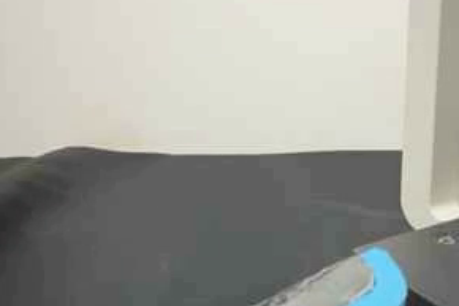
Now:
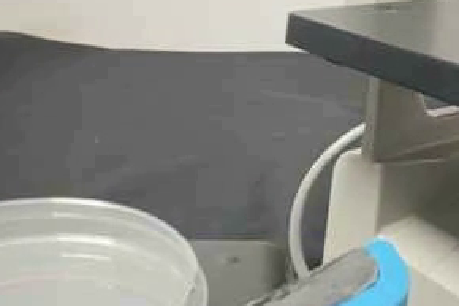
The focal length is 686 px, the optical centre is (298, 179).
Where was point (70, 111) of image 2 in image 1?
[138, 237]
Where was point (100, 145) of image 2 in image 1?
[167, 275]
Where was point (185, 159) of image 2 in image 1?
[248, 289]
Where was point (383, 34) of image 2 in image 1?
[437, 288]
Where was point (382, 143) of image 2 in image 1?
out of view
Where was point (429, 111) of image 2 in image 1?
out of view
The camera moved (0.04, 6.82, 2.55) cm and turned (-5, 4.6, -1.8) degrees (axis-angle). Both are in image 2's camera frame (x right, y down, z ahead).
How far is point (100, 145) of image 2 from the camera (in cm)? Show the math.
In image 1: (167, 275)
Lens distortion: small
With the camera's turn undone = (167, 275) rotated by (5, -4.6, 1.8) degrees = (108, 211)
Parallax in y = 211 - 145 = 66 px
Pixels from centre = 211 - 179 = 32 px
Depth = (focal length × move down - pixels from centre × move ahead) / parallax = (686 × 6.82 - 32 × 2.55) / 66 = (4678.52 - 81.6) / 66 = 4596.92 / 66 = 69.7 cm
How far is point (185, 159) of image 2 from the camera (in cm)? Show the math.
In image 1: (248, 289)
Lens distortion: small
With the camera's turn undone = (248, 289) rotated by (5, -4.6, 1.8) degrees = (190, 227)
Parallax in y = 227 - 159 = 68 px
Pixels from centre = 227 - 179 = 48 px
Depth = (focal length × move down - pixels from centre × move ahead) / parallax = (686 × 6.82 - 48 × 2.55) / 68 = (4678.52 - 122.4) / 68 = 4556.12 / 68 = 67.0 cm
